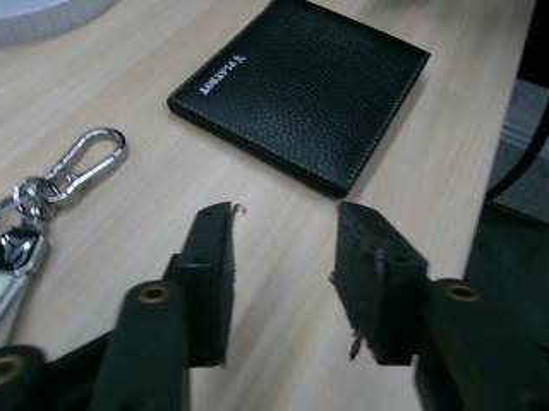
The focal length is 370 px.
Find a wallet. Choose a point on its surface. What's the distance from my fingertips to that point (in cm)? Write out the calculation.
Where the fingertips would meet: pixel (289, 230), depth ≈ 11.4 cm
Wallet: pixel (295, 93), depth ≈ 18.8 cm
Forward = object depth - fingertip depth = 18.8 - 11.4 = 7.4 cm
Right of the fingertips ≈ 1.0 cm
Down from the fingertips ≈ -6.4 cm
Total distance = √(forward² + right² + down²) = √(7.4² + 1.0² + (-6.4)²) = 9.8 cm
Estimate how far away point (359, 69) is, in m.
0.203
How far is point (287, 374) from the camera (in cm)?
12.7
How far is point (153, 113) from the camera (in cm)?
18.7
